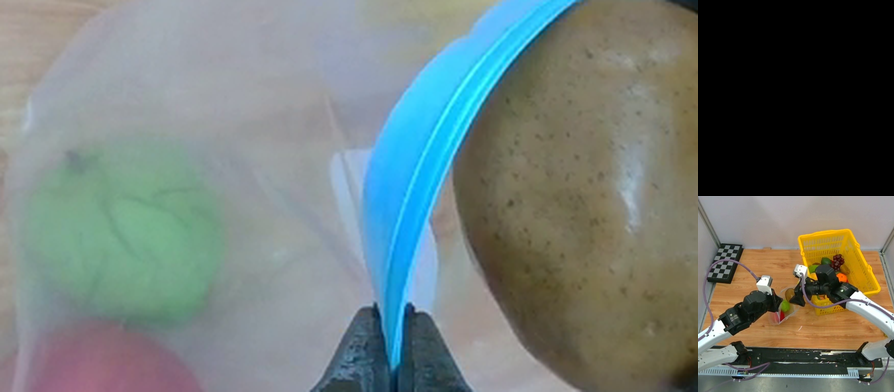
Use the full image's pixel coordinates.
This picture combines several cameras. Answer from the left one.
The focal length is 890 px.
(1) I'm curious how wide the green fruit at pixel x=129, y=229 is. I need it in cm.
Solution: About 7.9 cm.
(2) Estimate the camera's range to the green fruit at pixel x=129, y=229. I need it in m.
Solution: About 0.344 m from the camera.
